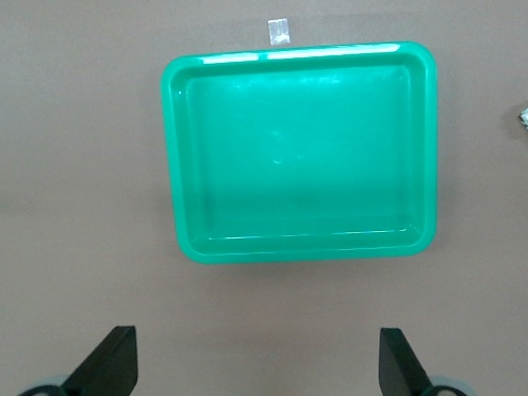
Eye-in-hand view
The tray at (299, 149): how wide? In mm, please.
332 millimeters
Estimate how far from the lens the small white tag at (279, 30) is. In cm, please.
50.9 centimeters
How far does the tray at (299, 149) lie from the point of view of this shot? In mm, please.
536 millimeters
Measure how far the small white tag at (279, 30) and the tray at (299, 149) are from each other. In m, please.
0.150 meters
